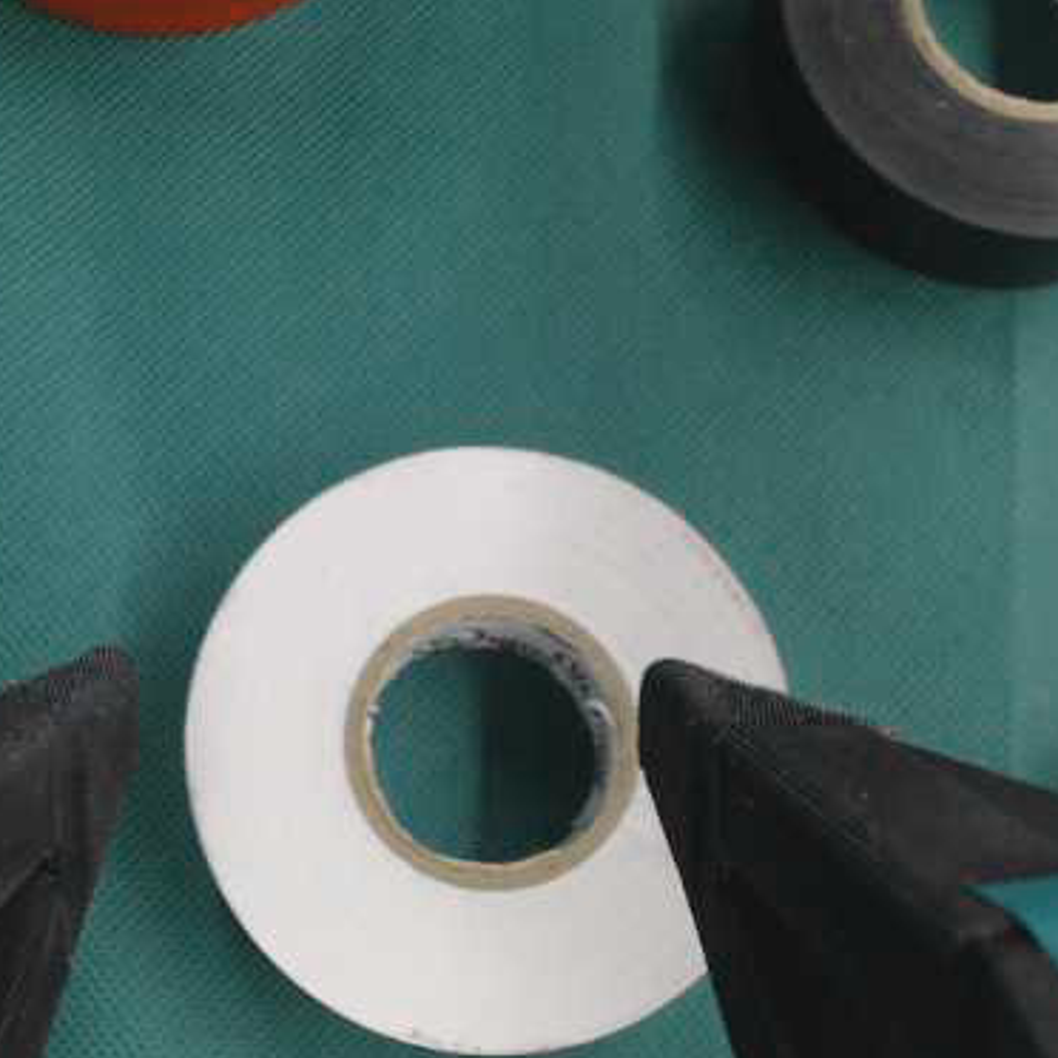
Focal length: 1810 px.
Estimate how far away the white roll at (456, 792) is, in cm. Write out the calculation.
Physical span ≈ 7.4 cm
Opposite edges: (389, 1034), (551, 456)
Span in pixels = √((551 − 389)² + (1034 − 456)²) = 600 px
Distance = focal length × physical span / span in pixels = 1810 × 7.4 / 600 = 22.3 cm
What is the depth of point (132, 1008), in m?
0.230
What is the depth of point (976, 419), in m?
0.252
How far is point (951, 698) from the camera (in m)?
0.244
